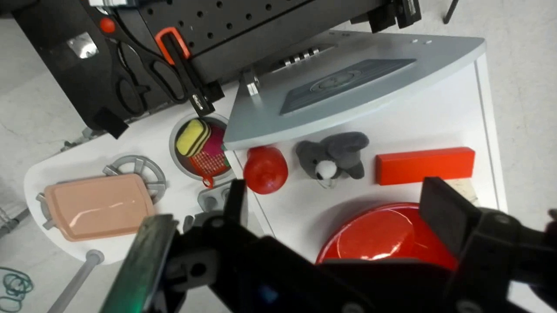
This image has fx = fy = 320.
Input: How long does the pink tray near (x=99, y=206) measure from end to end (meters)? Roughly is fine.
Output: 0.23 metres
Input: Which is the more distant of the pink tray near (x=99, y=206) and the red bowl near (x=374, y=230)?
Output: the pink tray
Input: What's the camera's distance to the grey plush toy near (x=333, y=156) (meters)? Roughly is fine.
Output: 0.28 metres
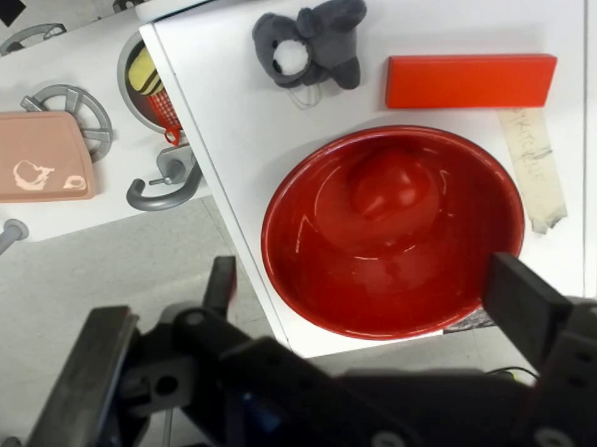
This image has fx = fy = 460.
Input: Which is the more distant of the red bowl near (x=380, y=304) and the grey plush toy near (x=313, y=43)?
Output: the red bowl
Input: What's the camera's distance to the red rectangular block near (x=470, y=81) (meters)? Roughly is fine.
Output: 0.27 metres
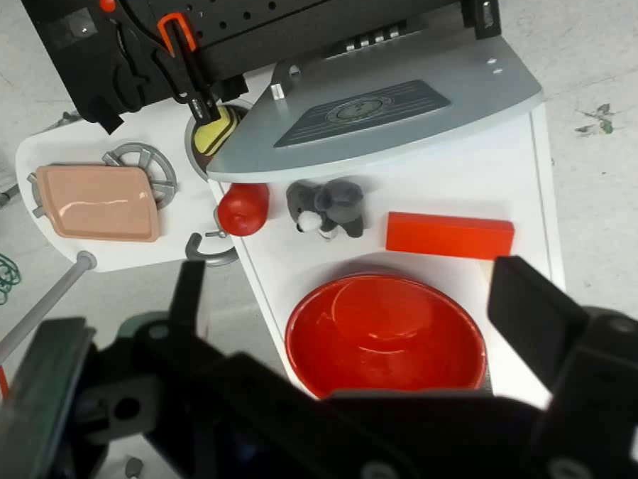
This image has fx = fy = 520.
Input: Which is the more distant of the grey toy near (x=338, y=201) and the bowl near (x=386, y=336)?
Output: the bowl
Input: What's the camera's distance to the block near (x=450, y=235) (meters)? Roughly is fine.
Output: 0.40 metres
